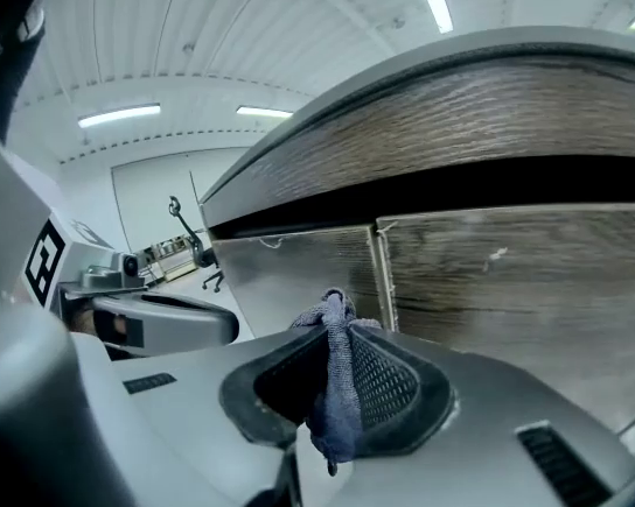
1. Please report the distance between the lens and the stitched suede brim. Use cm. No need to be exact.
I can't spot any stitched suede brim.
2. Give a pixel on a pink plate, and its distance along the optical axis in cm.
This photo doesn't show any pink plate.
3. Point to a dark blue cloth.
335,374
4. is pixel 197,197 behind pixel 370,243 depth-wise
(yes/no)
yes
